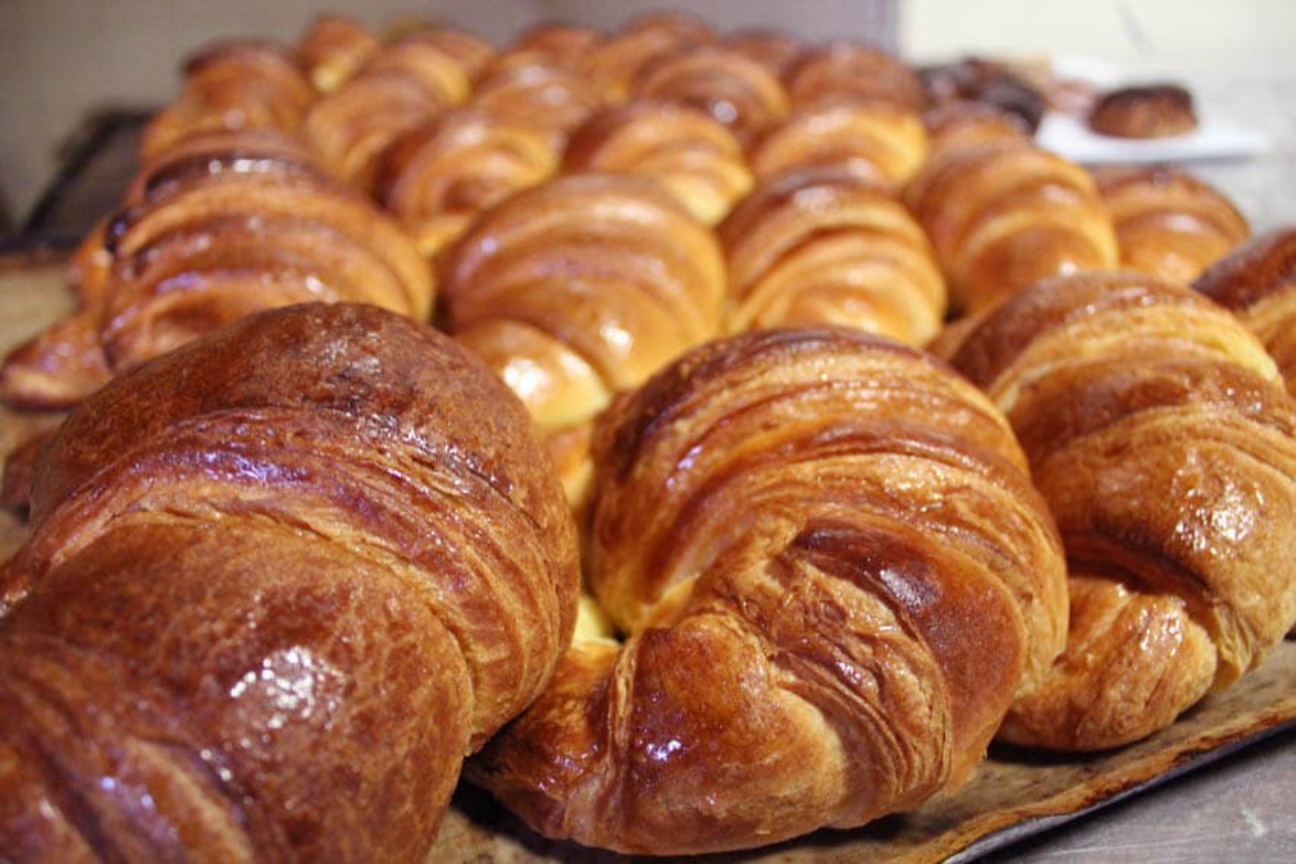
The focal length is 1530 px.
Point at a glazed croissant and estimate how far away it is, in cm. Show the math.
Pixel: (584, 293)
Opposite edges: (474, 351), (706, 229)
Size in pixels = sqrt((706 - 474)^2 + (351 - 229)^2) = 262 px
Real size ≈ 7.9 cm
Distance from the camera = focal length * real size / size in pixels = 1530 * 7.9 / 262 = 46.1 cm
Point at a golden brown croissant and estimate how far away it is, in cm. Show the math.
Pixel: (790, 599)
Opposite edges: (566, 832), (982, 398)
Size in pixels = sqrt((982 - 566)^2 + (832 - 398)^2) = 601 px
Real size ≈ 13.1 cm
Distance from the camera = focal length * real size / size in pixels = 1530 * 13.1 / 601 = 33.3 cm
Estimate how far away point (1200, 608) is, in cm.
35.3
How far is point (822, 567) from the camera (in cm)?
32.8
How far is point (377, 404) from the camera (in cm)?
31.8
